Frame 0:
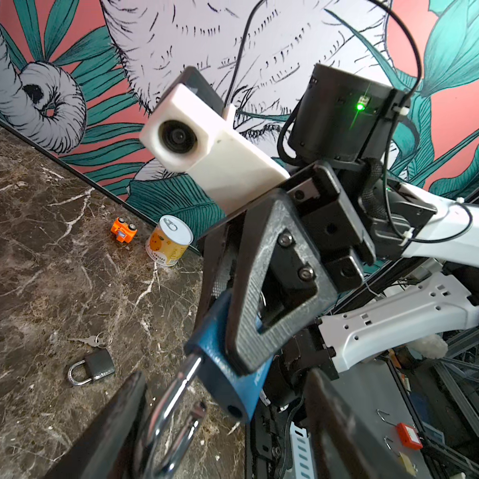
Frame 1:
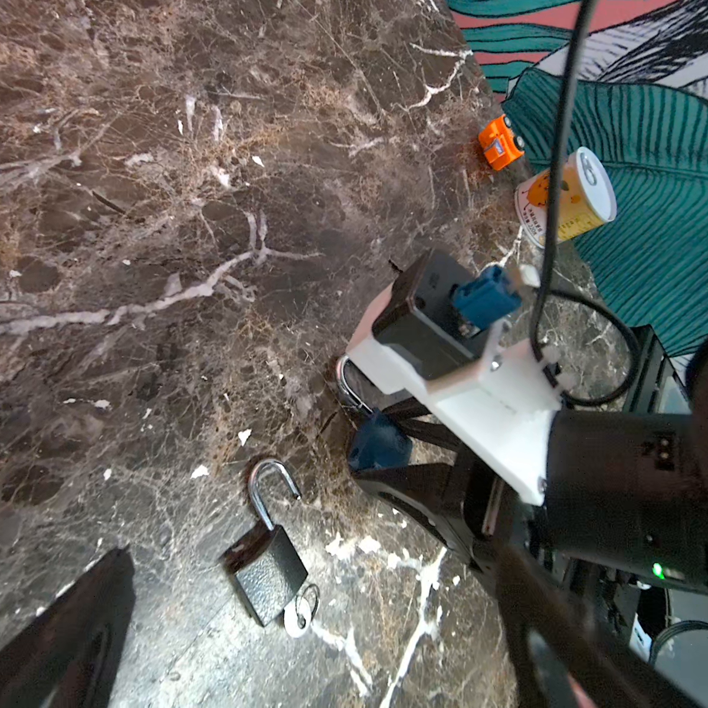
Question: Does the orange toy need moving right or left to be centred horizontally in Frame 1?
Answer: Left

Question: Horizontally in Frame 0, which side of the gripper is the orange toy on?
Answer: Left

